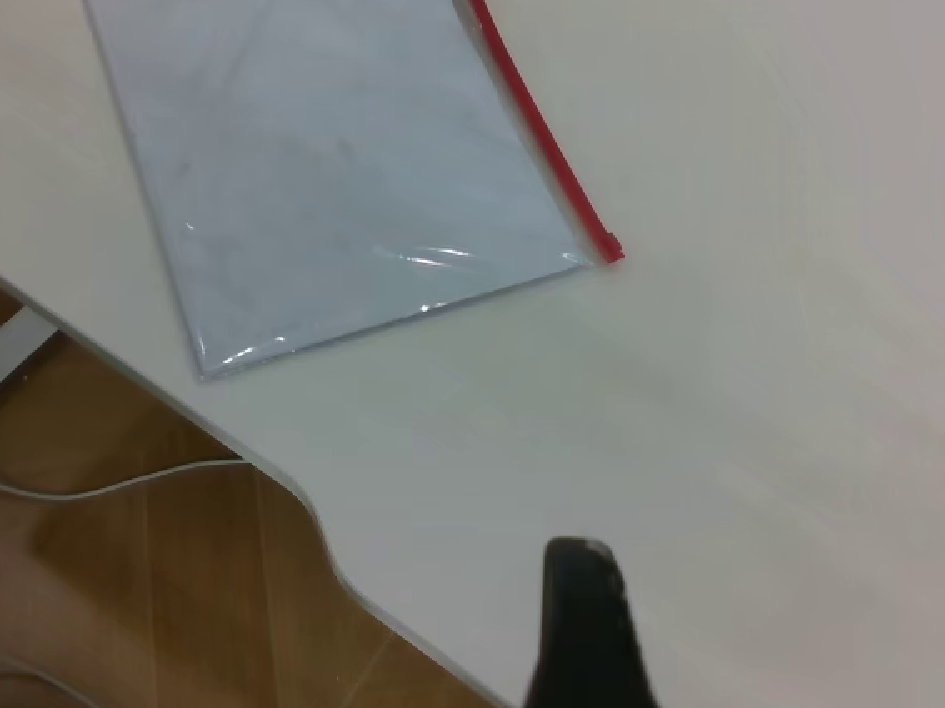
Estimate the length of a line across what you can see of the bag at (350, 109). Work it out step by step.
True size ~ 23.6 cm
Opposite edges: (136, 172), (512, 62)
Size in the image = sqrt((512 - 136)**2 + (172 - 62)**2) = 392 px
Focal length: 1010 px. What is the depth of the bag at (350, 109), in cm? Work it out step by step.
Depth = focal length * true size / size in the image = 1010 * 23.6 / 392 = 60.8 cm
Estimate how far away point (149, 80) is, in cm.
60.9
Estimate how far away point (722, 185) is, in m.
0.591
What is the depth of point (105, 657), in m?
1.309
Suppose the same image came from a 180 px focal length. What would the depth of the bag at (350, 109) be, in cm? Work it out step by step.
Depth = focal length * true size / size in the image = 180 * 23.6 / 392 = 10.8 cm
